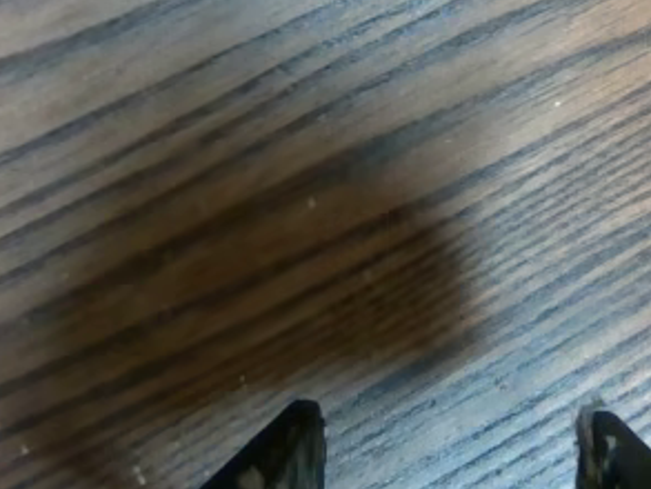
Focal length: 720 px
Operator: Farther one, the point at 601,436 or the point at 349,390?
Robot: the point at 349,390
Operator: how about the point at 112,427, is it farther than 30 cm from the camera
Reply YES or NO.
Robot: NO
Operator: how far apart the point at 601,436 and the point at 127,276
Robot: 7.0 cm
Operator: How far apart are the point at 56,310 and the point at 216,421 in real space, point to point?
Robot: 2.8 cm
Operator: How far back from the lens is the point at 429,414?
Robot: 11.7 cm
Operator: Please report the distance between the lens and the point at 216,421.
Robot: 11.7 cm
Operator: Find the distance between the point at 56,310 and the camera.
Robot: 11.3 cm
